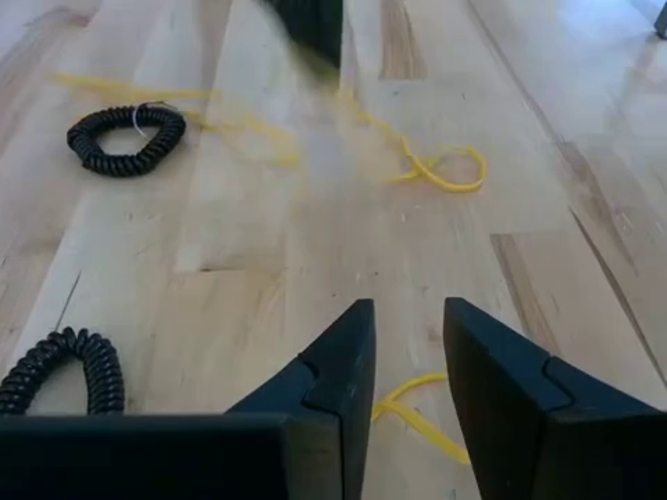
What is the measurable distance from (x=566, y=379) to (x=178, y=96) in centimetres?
25.3

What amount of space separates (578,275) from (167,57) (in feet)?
0.868

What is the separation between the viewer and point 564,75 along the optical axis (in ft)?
0.918

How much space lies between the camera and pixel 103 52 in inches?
11.49

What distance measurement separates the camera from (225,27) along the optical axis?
317mm

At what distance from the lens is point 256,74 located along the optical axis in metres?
0.277

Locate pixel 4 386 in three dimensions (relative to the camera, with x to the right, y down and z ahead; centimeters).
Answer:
(-10.1, 4.2, 14.9)

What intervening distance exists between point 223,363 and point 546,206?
15.6 centimetres

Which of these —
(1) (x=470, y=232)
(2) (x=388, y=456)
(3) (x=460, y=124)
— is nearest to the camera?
(2) (x=388, y=456)

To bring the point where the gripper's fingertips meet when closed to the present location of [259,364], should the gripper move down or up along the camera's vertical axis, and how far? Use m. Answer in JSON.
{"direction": "down", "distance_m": 0.020}

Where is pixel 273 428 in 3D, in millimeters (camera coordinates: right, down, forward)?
(-5, 14, 36)

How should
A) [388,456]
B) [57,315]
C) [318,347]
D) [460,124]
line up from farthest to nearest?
[460,124], [57,315], [388,456], [318,347]

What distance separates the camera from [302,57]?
29.0 centimetres

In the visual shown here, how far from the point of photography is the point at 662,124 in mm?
246

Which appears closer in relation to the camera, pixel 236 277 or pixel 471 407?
pixel 471 407

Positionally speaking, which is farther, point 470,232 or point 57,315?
point 470,232

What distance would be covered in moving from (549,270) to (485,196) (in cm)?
4.7

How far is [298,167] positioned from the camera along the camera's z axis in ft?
0.729

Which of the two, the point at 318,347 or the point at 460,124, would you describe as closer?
the point at 318,347

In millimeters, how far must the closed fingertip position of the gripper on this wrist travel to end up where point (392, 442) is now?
51

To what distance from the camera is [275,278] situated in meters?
0.180

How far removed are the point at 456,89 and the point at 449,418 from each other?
0.199 m

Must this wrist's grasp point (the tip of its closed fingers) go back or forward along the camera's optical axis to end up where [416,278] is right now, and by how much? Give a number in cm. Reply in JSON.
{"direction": "forward", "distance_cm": 7.1}

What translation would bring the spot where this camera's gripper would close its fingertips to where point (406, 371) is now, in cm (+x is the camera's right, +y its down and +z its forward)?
(0.4, 2.3, 4.6)

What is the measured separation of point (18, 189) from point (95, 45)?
13.3cm

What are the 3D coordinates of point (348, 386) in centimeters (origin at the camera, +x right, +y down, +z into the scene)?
(0.2, 2.0, 6.6)

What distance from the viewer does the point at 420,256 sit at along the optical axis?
186 millimetres
